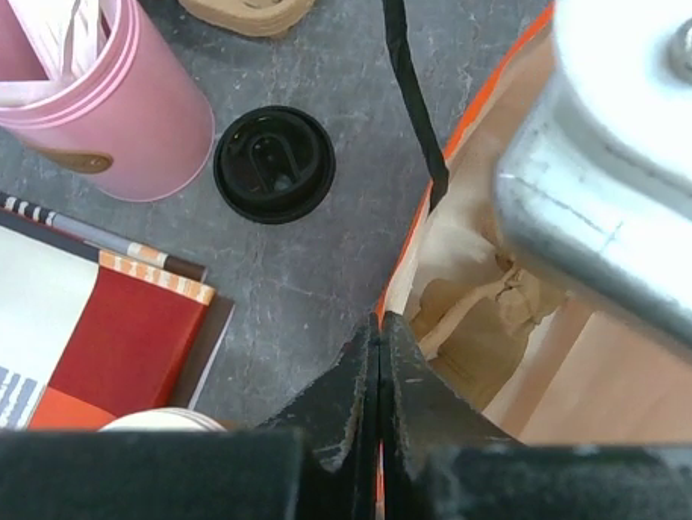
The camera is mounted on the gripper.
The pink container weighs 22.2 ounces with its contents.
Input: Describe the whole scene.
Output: A dark gripper reaches in from the bottom over a grey surface. On the left are a pink container with pale items inside, a round black lid and a stack of flat items with colourful patterns. On the right, an orange-edged open container holds something brown and crumpled, with a shiny silvery object above it.
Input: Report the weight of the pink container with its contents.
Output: 22.2 ounces
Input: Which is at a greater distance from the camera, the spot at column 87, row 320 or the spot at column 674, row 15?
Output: The spot at column 87, row 320 is the farther one.
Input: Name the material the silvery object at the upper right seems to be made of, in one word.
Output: Metal
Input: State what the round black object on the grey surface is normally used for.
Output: It is normally used to cover a takeaway drink cup so the drink doesn't spill.
